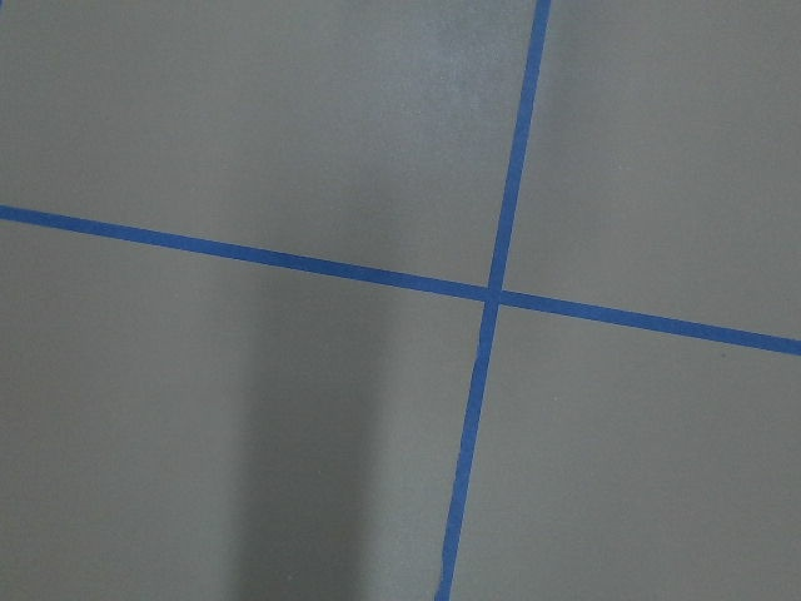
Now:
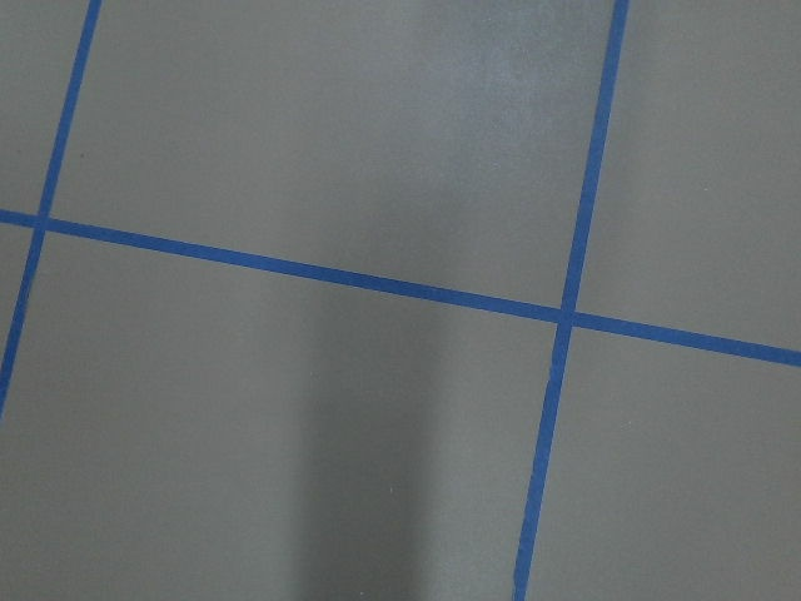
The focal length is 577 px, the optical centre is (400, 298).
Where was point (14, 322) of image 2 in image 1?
out of view
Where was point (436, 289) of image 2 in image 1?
[364, 269]
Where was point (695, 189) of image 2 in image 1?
[618, 168]
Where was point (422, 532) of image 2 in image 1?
[352, 510]
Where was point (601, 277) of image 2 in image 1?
[527, 255]
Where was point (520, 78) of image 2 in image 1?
[447, 55]
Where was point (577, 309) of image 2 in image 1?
[504, 288]
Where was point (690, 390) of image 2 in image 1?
[612, 365]
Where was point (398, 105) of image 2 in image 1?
[325, 82]
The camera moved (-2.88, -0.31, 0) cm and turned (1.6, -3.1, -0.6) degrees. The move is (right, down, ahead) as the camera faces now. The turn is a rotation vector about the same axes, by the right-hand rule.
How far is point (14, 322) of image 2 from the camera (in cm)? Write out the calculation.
In image 1: out of view, so can't triangulate
Estimated depth ≈ 45.1 cm
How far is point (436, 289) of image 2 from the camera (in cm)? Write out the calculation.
In image 1: (364, 269)
Lens distortion: small
Without the rotation = (364, 269) rotated by (-1.6, 3.1, 0.6) degrees = (396, 285)
Disparity in x = 396 - 436 = -40 px
Pixels from centre = 396 - 400 = -4 px
Depth = (focal length * move right - pixels from centre * move ahead) / disparity = (577 * (-2.88) - (-4) * 0) / (-40) = (-1661.76 - 0) / (-40) = -1661.76 / (-40) = 41.5 cm
